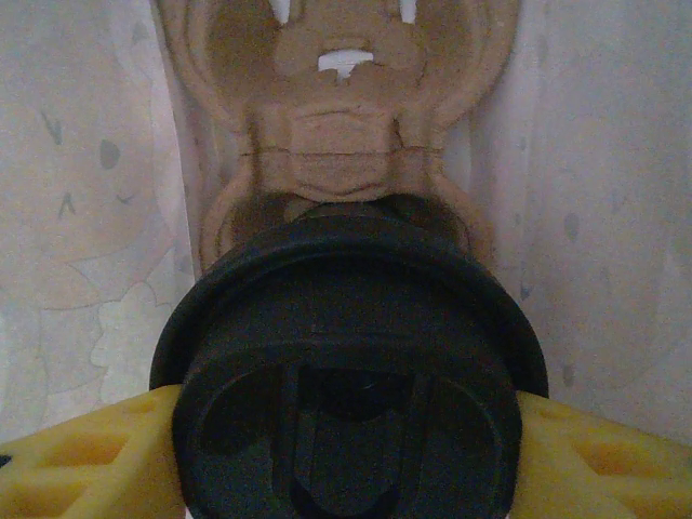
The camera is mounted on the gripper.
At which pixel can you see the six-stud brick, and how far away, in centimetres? can't see any six-stud brick
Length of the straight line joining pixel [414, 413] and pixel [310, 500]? about 2.8 centimeters
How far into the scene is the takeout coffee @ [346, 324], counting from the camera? about 6.8 centimeters
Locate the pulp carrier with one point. [344, 141]
